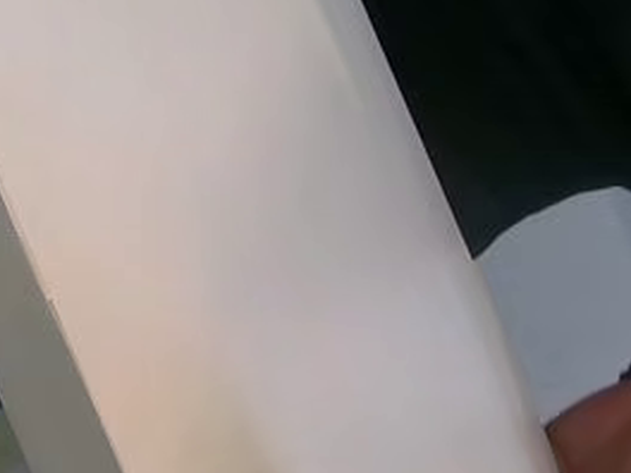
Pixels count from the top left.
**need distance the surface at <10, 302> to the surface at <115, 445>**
approx. 2.8 centimetres

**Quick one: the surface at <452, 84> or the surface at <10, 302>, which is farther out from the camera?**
the surface at <452, 84>

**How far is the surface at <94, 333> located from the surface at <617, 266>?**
approx. 128.0 centimetres

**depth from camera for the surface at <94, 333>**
approx. 14.3 centimetres

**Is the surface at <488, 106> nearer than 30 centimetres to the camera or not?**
no

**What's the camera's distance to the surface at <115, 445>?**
approx. 13.3 centimetres

